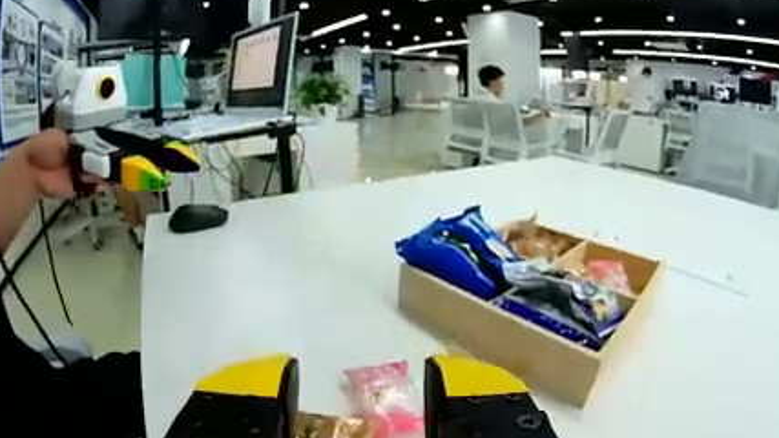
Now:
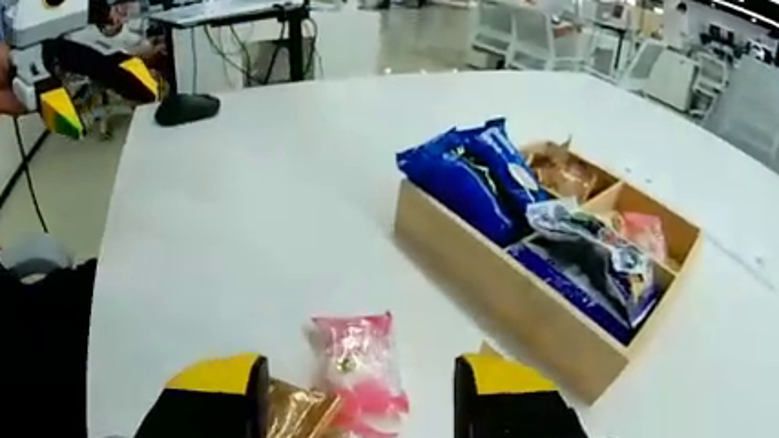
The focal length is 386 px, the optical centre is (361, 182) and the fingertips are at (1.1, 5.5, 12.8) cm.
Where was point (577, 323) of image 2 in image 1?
[555, 344]
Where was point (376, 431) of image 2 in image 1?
out of view
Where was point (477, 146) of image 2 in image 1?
[458, 230]
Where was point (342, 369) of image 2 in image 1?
[374, 401]
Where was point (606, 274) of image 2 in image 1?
[571, 303]
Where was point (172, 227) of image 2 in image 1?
[199, 317]
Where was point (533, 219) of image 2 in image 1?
[509, 275]
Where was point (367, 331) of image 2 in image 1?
[391, 373]
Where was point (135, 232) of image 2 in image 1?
[167, 322]
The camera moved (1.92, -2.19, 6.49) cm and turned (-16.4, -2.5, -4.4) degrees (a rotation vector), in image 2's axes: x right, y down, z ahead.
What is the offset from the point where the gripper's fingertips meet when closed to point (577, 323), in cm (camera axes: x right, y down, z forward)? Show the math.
Match in image 1: (555, 344)
Lens distortion: too large to triangulate
Estimated depth ≈ 17.2 cm
Right of the camera ≈ 11.5 cm
Down from the camera ≈ 7.5 cm
From the fingertips = (right, down, depth) − fingertips = (11.5, 7.5, 17.2) − (1.1, 5.5, 12.8) = (10.4, 2.0, 4.4) cm
Between the fingers? no
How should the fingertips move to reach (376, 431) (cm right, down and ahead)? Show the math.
Match in image 1: out of view, so can't triangulate
Estimated depth ≈ 15.5 cm
Right of the camera ≈ 0.7 cm
Down from the camera ≈ 11.8 cm
From the fingertips = (right, down, depth) − fingertips = (0.7, 11.8, 15.5) − (1.1, 5.5, 12.8) = (-0.4, 6.3, 2.7) cm
Between the fingers? no
